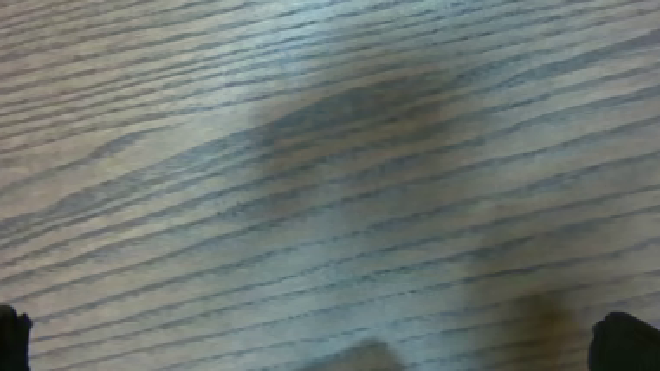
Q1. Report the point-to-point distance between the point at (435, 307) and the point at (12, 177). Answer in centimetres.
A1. approximately 16.7 cm

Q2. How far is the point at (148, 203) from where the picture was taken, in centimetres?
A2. approximately 21.0 cm

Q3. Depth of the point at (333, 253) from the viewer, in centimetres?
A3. approximately 20.6 cm

